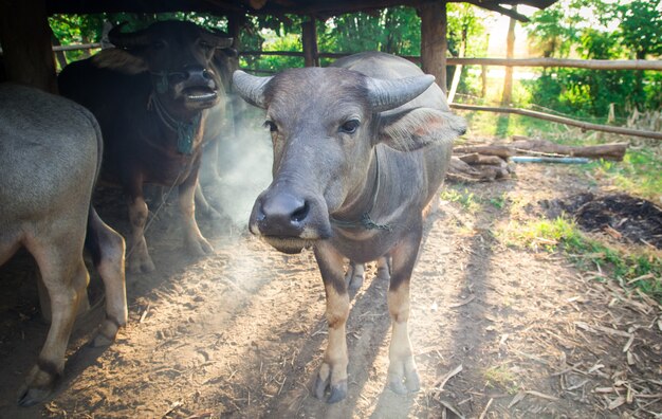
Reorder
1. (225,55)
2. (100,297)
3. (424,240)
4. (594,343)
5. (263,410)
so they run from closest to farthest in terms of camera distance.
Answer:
(263,410), (594,343), (100,297), (424,240), (225,55)

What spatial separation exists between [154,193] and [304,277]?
9.47ft

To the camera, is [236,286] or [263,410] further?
[236,286]

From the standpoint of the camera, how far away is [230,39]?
4301mm

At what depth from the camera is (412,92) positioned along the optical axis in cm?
204

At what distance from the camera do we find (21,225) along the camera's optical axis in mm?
2295

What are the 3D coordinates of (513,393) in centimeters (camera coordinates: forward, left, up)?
(253, -108, -109)

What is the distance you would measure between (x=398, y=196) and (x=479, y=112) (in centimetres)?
916

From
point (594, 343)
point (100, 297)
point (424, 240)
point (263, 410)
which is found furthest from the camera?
point (424, 240)

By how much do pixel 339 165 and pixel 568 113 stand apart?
35.4 ft

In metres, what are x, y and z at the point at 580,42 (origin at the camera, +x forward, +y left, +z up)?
(11.46, -6.72, 4.49)

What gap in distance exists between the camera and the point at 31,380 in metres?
2.58

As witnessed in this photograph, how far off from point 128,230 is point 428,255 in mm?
3182

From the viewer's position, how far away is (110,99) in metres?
4.03

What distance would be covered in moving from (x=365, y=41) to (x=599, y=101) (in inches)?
227

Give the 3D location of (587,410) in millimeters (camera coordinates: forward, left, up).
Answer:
(2416, -1458, -1140)

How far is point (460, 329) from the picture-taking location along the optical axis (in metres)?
3.05

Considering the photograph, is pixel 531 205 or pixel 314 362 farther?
pixel 531 205

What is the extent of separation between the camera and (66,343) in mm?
2678

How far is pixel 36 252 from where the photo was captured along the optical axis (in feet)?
7.86

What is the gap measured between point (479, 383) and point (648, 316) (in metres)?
1.55

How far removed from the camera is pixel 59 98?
8.93ft
